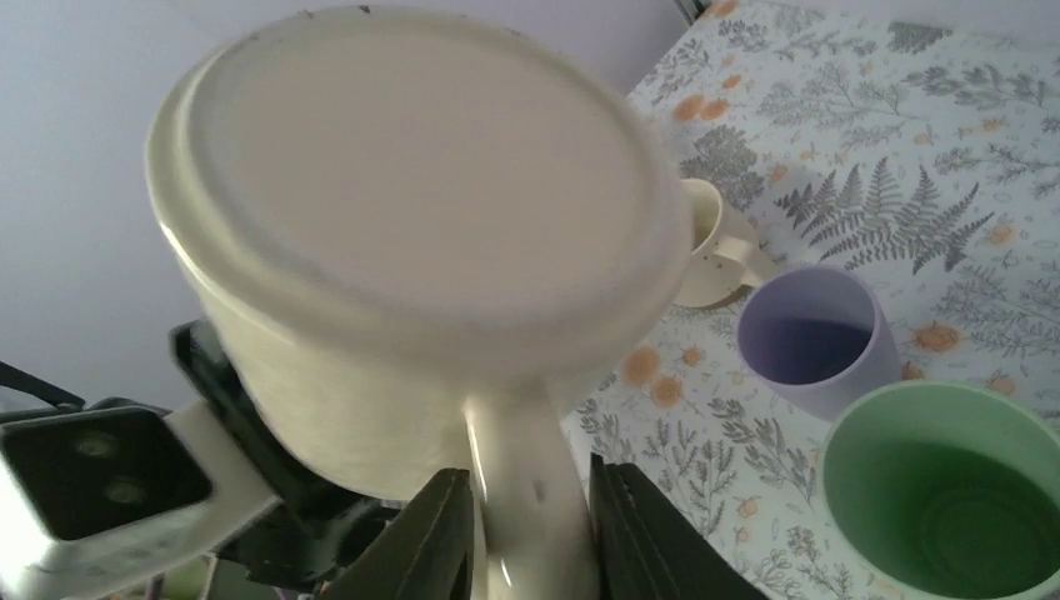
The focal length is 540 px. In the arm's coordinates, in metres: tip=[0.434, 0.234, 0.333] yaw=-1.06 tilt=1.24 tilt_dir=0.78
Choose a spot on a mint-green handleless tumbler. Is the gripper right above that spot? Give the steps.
Mint-green handleless tumbler: at (940, 468)
Going straight down, the gripper lands at: (543, 495)
Gap right in the picture: about 0.053 m
Gap up in the picture: about 0.080 m
Picture right, in the arm's axes = (cos(yaw), sin(yaw)) = (cos(-1.06), sin(-1.06)) = (0.489, -0.872)
Picture up, in the arm's axes = (-sin(yaw), cos(yaw)) = (0.872, 0.489)
Move = gap right * picture right + gap up * picture up = 0.053 * (0.489, -0.872) + 0.080 * (0.872, 0.489) = (0.096, -0.007) m
Target = tip + move = (0.434, 0.234) + (0.096, -0.007) = (0.530, 0.227) m
Length of the move = sqrt(0.096^2 + (-0.007)^2) = 0.096 m
Lined up (within 0.02 m)? 0.096 >= 0.02, so no
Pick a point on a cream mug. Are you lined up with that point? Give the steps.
Cream mug: at (431, 274)
Going straight down, the gripper lands at: (543, 495)
Gap right in the picture: about 0.004 m
Gap up in the picture: about 0.025 m
Picture right, in the arm's axes = (cos(yaw), sin(yaw)) = (cos(-1.06), sin(-1.06)) = (0.489, -0.872)
Picture up, in the arm's axes = (-sin(yaw), cos(yaw)) = (0.872, 0.489)
Move = gap right * picture right + gap up * picture up = 0.004 * (0.489, -0.872) + 0.025 * (0.872, 0.489) = (0.024, 0.009) m
Target = tip + move = (0.434, 0.234) + (0.024, 0.009) = (0.458, 0.243) m
Length of the move = sqrt(0.024^2 + 0.009^2) = 0.026 m
Lined up (within 0.02 m)? 0.026 >= 0.02, so no
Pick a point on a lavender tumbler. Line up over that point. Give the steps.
Lavender tumbler: at (815, 340)
Going straight down, the gripper lands at: (543, 495)
Gap right in the picture: about 0.020 m
Gap up in the picture: about 0.178 m
Picture right, in the arm's axes = (cos(yaw), sin(yaw)) = (cos(-1.06), sin(-1.06)) = (0.489, -0.872)
Picture up, in the arm's axes = (-sin(yaw), cos(yaw)) = (0.872, 0.489)
Move = gap right * picture right + gap up * picture up = 0.020 * (0.489, -0.872) + 0.178 * (0.872, 0.489) = (0.165, 0.070) m
Target = tip + move = (0.434, 0.234) + (0.165, 0.070) = (0.599, 0.304) m
Length of the move = sqrt(0.165^2 + 0.070^2) = 0.179 m
Lined up before the move (within 0.02 m)? 0.179 >= 0.02, so no
